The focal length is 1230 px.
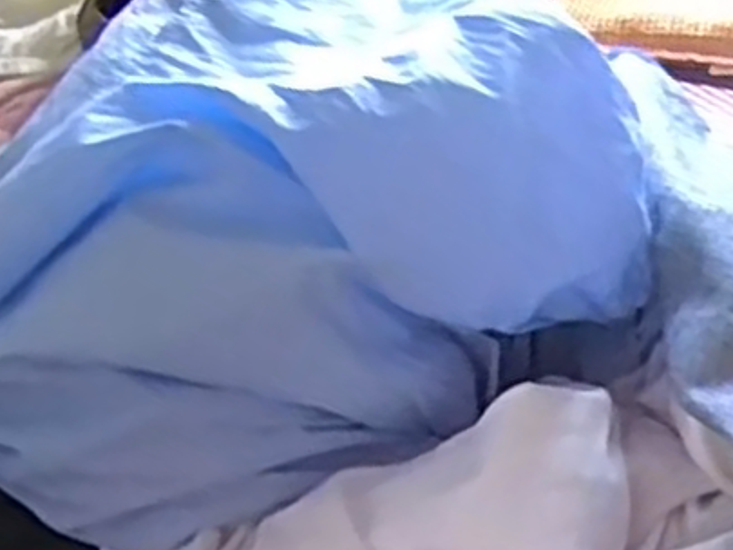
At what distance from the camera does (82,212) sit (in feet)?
1.831

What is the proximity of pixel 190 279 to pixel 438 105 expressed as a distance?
128 millimetres

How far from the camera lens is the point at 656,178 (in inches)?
22.76

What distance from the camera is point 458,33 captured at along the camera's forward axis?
0.542 metres

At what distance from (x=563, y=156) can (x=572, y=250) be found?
0.139 ft

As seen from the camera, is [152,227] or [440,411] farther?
[440,411]

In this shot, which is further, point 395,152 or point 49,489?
point 49,489

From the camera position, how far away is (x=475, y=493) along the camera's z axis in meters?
0.501

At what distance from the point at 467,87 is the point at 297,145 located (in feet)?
0.253

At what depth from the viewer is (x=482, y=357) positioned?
0.580 m

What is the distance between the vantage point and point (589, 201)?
0.528 meters

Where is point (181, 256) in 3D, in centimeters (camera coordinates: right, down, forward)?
(-7.7, -0.8, 52.5)

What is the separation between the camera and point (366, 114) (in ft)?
1.680

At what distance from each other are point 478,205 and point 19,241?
0.695ft

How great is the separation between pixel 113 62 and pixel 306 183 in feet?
0.666

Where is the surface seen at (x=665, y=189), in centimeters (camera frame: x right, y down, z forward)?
(14.1, -4.0, 56.8)

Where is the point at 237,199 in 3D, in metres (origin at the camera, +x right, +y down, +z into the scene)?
(-0.053, -0.031, 0.514)

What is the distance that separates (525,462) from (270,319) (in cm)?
12.4

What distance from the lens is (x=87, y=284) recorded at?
0.550 metres

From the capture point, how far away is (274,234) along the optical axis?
51.1 cm
